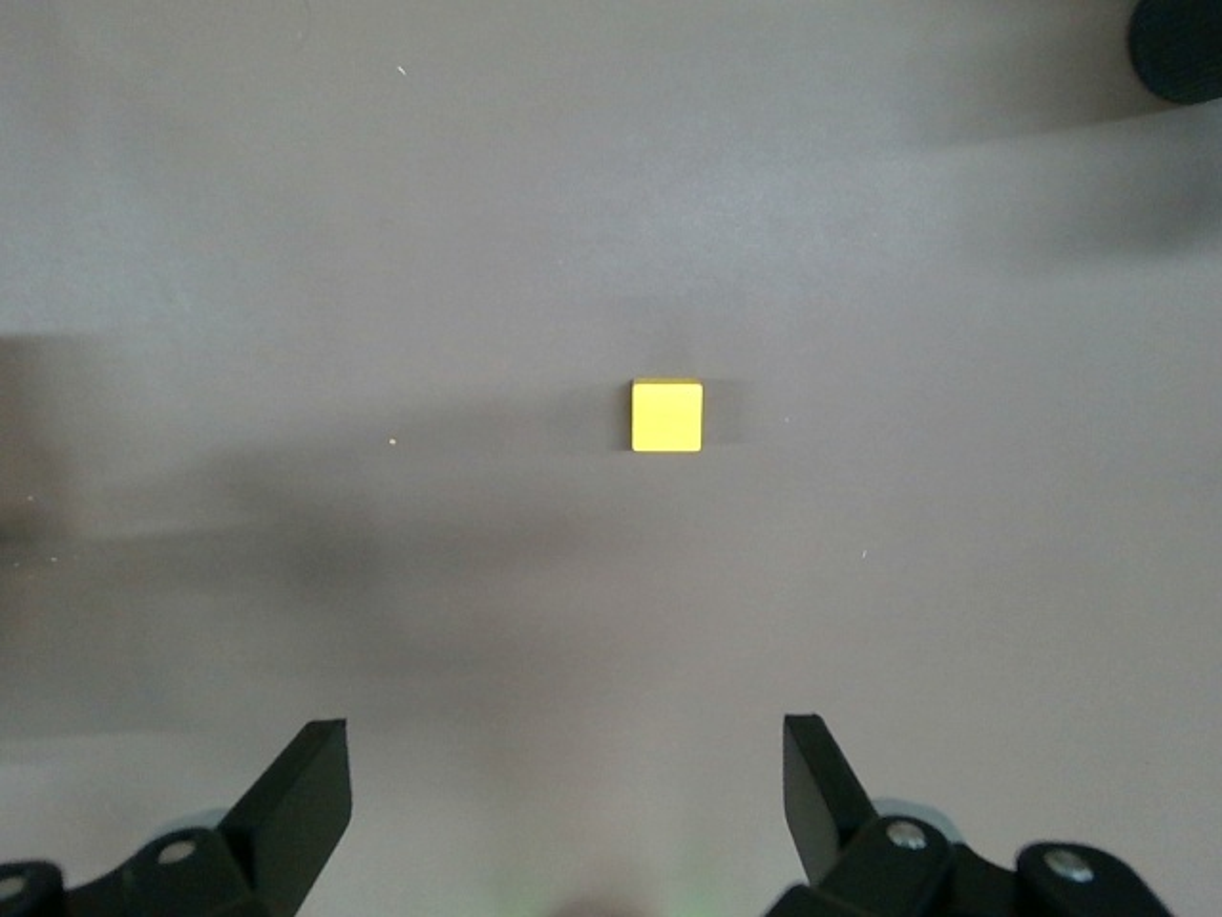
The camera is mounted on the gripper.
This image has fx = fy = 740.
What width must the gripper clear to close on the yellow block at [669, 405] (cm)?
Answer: 5 centimeters
